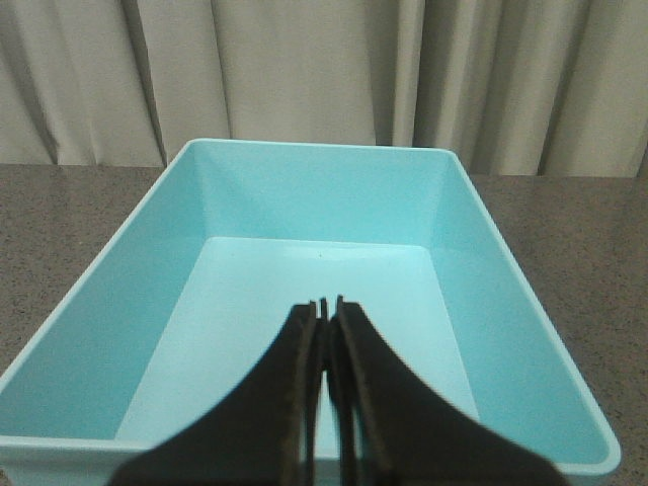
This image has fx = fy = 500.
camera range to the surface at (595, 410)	20 cm.
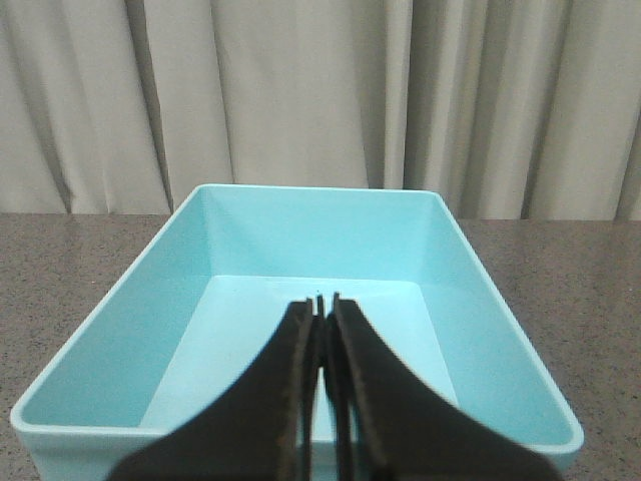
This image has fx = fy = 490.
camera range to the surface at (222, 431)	6 cm.
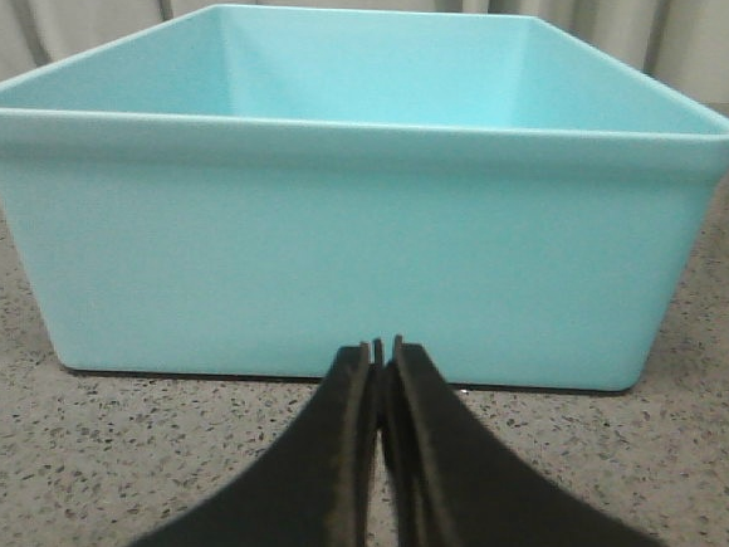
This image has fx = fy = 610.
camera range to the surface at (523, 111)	45 cm.
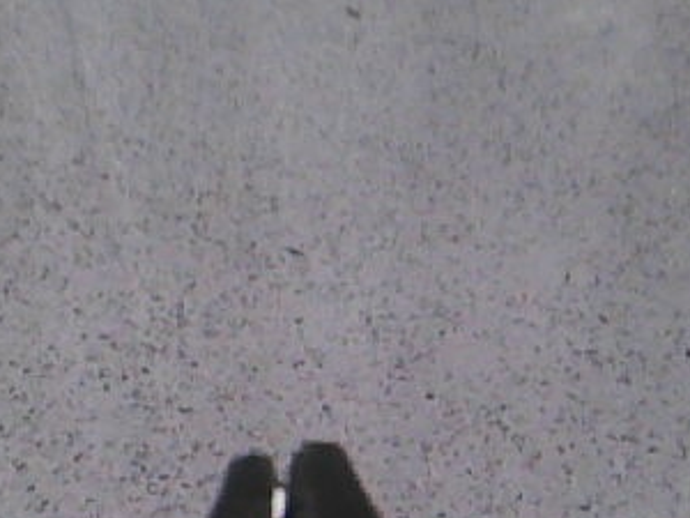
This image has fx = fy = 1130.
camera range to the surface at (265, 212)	38 cm.
